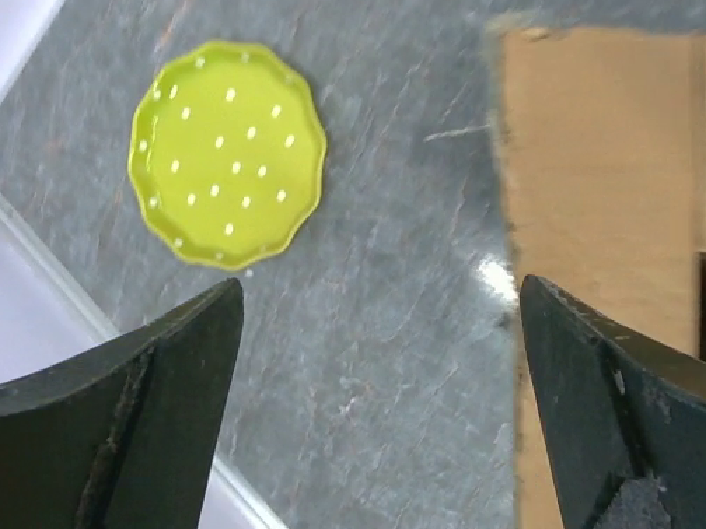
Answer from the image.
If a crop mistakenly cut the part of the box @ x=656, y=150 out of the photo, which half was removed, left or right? Right.
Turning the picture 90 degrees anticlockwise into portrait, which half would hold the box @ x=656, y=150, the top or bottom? Top.
